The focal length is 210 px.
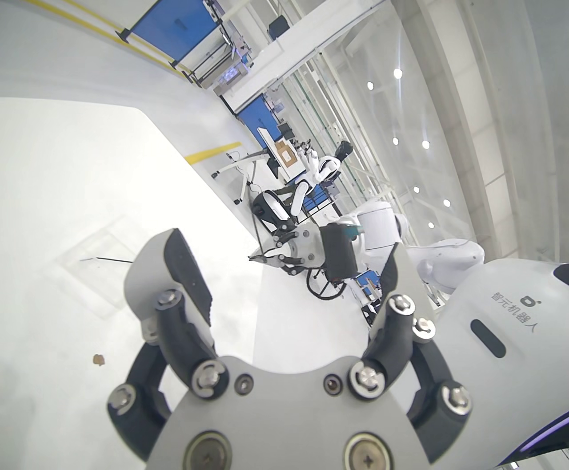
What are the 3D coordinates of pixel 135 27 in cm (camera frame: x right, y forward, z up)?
(-176.8, 219.6, 236.7)

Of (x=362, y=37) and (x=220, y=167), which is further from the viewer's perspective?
(x=362, y=37)

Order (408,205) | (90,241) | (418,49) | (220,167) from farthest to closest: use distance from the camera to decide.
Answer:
(408,205)
(418,49)
(220,167)
(90,241)

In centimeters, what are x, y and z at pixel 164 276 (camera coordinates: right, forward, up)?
(-4.8, 7.9, -1.6)

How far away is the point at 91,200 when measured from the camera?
31.3cm

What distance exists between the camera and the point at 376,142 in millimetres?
5111

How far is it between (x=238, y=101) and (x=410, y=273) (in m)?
5.620

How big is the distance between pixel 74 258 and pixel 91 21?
9.852ft

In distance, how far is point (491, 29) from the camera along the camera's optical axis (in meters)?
2.250

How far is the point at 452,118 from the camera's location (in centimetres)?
383.0

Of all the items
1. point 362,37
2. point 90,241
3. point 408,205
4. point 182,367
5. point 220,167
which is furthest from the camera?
point 408,205

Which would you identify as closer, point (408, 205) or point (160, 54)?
point (160, 54)

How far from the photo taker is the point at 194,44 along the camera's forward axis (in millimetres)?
3057

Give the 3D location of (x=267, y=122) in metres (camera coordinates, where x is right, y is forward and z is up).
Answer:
(-0.515, 5.032, 2.691)

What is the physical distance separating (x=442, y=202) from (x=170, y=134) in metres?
5.939

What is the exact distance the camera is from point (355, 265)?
0.826 ft

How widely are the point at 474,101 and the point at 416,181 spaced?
2.270 meters

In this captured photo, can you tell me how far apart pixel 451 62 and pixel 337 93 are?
8.220 feet

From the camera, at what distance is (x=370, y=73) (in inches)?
170.84

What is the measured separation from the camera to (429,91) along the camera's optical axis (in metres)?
3.916

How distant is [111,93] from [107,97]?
0.370 feet

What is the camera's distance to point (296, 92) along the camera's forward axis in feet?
16.488

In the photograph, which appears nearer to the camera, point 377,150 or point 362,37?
point 362,37
